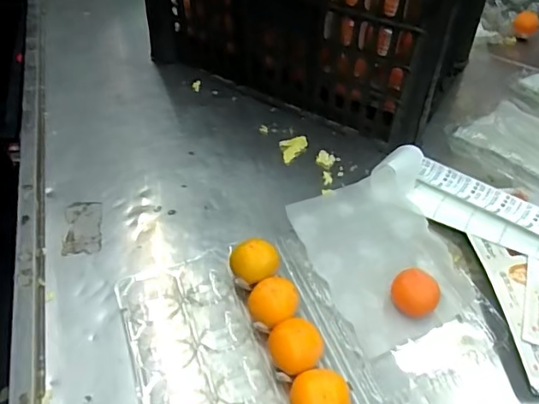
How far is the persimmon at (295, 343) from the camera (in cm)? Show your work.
Opposite edges: (271, 358), (320, 334)
Physical size: about 5.2 cm
Apparent size = sqrt((320 - 271)^2 + (358 - 334)^2) = 55 px
Focal length: about 520 px
Depth = focal length * physical size / apparent size = 520 * 5.2 / 55 = 49.2 cm
